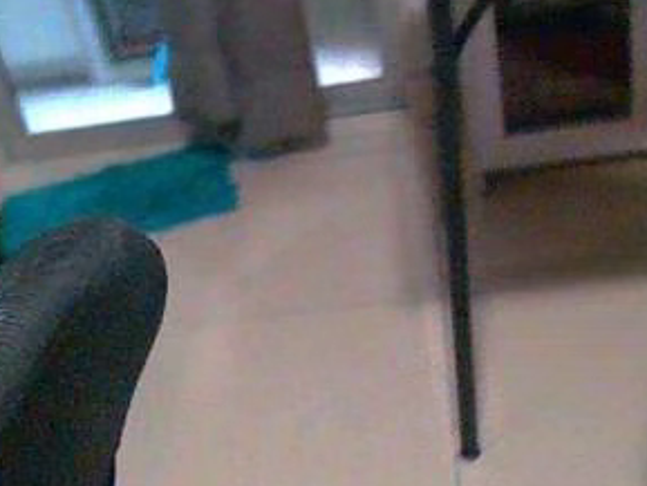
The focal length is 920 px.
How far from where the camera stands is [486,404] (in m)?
1.19

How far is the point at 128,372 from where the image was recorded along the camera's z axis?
8.9cm

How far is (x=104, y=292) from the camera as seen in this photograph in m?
0.08

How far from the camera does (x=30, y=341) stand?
7.2 centimetres

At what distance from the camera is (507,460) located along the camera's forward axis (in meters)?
1.11

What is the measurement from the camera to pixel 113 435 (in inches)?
3.39

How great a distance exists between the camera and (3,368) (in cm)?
6.9
